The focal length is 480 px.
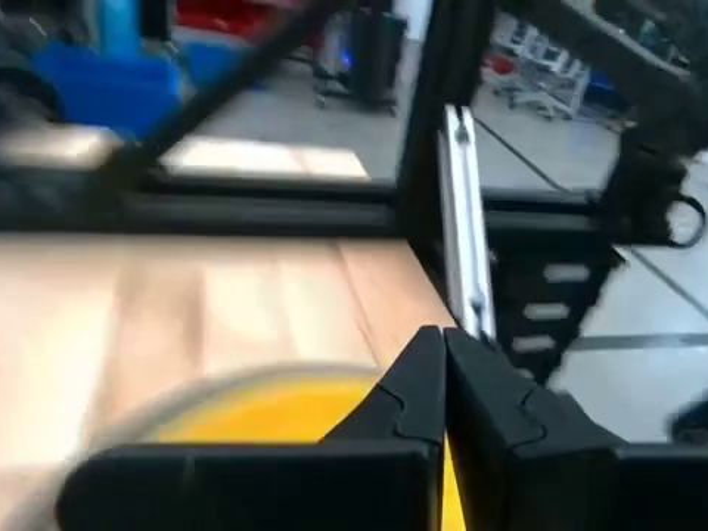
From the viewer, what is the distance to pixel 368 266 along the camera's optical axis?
40.5 centimetres

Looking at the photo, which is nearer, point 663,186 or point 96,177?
point 96,177

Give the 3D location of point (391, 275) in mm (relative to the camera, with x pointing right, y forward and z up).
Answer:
(32, 398, -8)

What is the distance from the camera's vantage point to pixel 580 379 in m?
1.300

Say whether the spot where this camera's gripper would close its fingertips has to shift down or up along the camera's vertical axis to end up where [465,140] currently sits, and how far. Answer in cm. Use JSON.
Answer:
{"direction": "up", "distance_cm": 11.3}

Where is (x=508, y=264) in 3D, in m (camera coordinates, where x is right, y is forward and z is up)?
(0.142, 0.426, 0.001)

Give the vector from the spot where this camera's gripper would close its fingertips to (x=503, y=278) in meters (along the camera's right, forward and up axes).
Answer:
(0.119, 0.326, 0.008)

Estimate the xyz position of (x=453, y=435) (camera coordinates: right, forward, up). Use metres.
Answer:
(0.019, 0.087, -0.032)

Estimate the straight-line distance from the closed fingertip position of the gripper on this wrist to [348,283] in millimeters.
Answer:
277

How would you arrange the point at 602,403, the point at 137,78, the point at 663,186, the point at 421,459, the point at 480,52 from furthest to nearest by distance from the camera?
the point at 137,78 > the point at 602,403 > the point at 663,186 > the point at 480,52 > the point at 421,459

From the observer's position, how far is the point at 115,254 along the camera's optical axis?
0.381 m

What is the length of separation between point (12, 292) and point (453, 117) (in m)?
0.324

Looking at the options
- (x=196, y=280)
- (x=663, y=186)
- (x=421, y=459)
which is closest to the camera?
(x=421, y=459)

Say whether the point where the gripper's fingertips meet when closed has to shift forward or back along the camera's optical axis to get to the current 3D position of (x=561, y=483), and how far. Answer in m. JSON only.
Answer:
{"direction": "back", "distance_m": 0.065}

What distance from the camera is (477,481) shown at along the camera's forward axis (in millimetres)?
73

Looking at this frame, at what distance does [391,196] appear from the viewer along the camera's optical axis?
0.422 m

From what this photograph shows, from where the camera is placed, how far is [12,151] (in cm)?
42.8

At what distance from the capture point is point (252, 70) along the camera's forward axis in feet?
1.071

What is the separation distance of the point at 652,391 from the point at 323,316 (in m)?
1.341

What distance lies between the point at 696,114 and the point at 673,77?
0.037m

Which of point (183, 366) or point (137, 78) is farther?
point (137, 78)

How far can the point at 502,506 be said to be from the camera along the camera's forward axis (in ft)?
0.199

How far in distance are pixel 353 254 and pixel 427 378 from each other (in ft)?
1.119

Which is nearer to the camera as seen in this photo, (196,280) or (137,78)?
(196,280)

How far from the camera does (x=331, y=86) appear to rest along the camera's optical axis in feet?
11.200

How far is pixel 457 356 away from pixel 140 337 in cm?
28.0

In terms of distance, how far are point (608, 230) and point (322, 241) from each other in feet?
0.887
